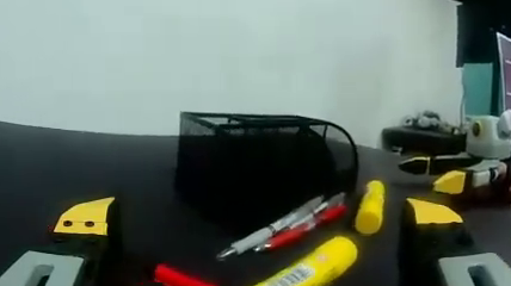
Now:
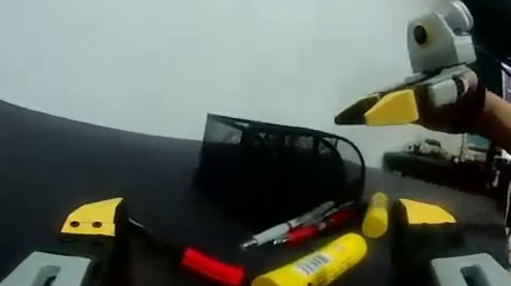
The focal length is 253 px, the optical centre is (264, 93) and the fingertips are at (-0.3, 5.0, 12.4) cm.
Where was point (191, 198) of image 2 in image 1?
[167, 203]
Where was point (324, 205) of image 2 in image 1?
[310, 202]
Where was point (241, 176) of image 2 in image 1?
[217, 179]
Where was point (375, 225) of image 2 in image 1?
[369, 221]
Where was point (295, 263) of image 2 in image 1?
[268, 281]
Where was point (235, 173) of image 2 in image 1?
[211, 175]
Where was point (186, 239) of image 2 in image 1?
[159, 254]
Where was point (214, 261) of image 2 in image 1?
[185, 278]
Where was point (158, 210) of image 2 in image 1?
[133, 220]
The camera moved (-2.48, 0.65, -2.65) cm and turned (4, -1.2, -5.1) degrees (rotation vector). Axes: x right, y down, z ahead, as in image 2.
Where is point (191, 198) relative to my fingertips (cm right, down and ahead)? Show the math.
In image 1: (167, 203)
Lens distortion: too large to triangulate
Estimated depth ≈ 26.3 cm
Right of the camera ≈ -8.3 cm
Down from the camera ≈ 12.1 cm
From the fingertips = (right, down, depth) - fingertips = (-8.3, 12.1, 26.3) - (-0.3, 5.0, 12.4) = (-8.0, 7.1, 13.9) cm
Is that point where the fingertips would close? no
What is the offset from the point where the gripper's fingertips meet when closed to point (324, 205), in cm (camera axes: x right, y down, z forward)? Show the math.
In image 1: (310, 202)
Lens distortion: too large to triangulate
Estimated depth ≈ 26.7 cm
Right of the camera ≈ 6.9 cm
Down from the camera ≈ 13.1 cm
From the fingertips = (right, down, depth) - fingertips = (6.9, 13.1, 26.7) - (-0.3, 5.0, 12.4) = (7.2, 8.1, 14.3) cm
Is that point where the fingertips would close? no
